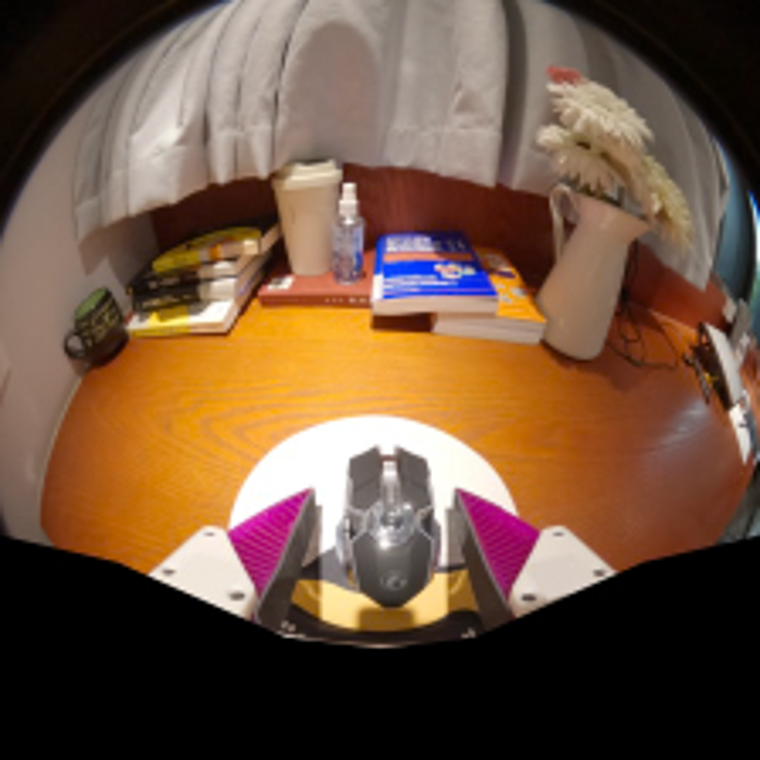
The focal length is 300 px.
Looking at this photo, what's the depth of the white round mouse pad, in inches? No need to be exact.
9 in.
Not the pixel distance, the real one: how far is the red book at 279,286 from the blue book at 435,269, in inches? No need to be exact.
About 8 in, straight-line.
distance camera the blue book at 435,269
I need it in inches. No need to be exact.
Close to 14 in.
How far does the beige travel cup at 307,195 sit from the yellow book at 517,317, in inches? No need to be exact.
They're about 12 in apart.
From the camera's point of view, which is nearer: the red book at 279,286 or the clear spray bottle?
The closer one is the clear spray bottle.
